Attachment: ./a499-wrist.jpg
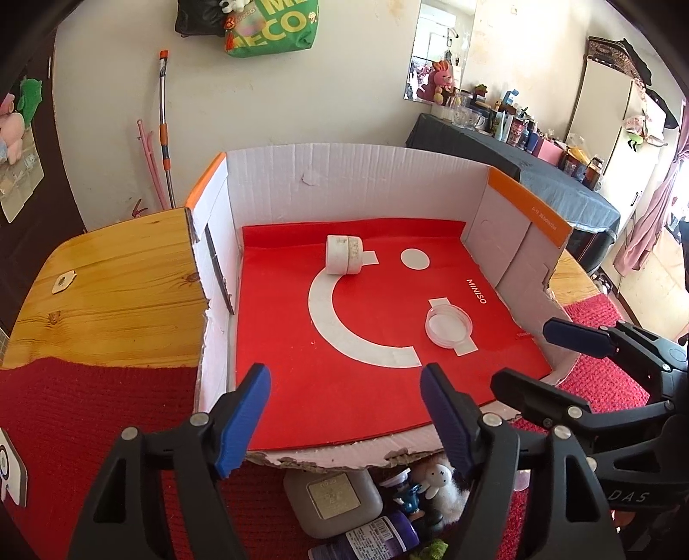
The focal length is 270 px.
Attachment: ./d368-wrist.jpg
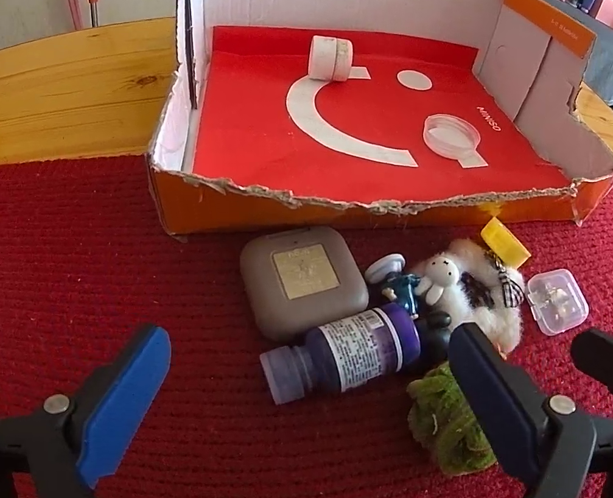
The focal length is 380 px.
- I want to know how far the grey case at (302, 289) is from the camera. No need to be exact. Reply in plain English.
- From the viewpoint of this photo, the grey case at (302, 289) is 15 cm away.
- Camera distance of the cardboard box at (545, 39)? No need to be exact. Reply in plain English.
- The distance between the lens and the cardboard box at (545, 39) is 22 cm.
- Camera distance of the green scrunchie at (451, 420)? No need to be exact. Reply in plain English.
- The estimated depth of the green scrunchie at (451, 420) from the camera is 12 cm.
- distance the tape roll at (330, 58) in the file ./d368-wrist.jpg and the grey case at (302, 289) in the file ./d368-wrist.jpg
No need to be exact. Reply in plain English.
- Measured in 3D, the distance from the tape roll at (330, 58) in the file ./d368-wrist.jpg to the grey case at (302, 289) in the file ./d368-wrist.jpg is 19 cm.
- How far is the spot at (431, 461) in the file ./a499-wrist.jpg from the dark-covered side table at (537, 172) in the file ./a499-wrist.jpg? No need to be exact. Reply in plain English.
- The distance separating the spot at (431, 461) in the file ./a499-wrist.jpg and the dark-covered side table at (537, 172) in the file ./a499-wrist.jpg is roughly 95 cm.
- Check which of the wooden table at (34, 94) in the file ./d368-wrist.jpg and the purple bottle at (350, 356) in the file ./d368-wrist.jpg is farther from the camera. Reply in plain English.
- Of the wooden table at (34, 94) in the file ./d368-wrist.jpg and the purple bottle at (350, 356) in the file ./d368-wrist.jpg, the more distant from the viewpoint is the wooden table.
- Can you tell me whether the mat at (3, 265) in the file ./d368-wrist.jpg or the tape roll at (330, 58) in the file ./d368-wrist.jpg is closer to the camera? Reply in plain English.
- Weighing the mat at (3, 265) in the file ./d368-wrist.jpg against the tape roll at (330, 58) in the file ./d368-wrist.jpg for camera distance, the nearer is the mat.
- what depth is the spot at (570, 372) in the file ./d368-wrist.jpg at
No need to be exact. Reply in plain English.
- Judging by eye, the spot at (570, 372) in the file ./d368-wrist.jpg is 15 cm from the camera.
